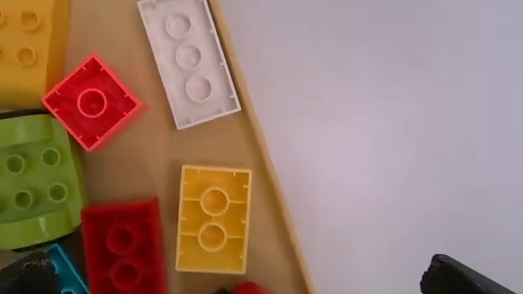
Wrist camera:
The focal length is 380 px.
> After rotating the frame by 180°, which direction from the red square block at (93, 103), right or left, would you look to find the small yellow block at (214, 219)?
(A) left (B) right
A
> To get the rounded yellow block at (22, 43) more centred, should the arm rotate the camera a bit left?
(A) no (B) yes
B
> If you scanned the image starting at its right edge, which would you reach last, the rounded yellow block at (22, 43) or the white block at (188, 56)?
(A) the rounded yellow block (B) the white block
A
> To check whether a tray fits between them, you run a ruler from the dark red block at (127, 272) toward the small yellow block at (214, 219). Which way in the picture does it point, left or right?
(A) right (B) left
A
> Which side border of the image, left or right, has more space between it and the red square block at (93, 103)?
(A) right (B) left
A
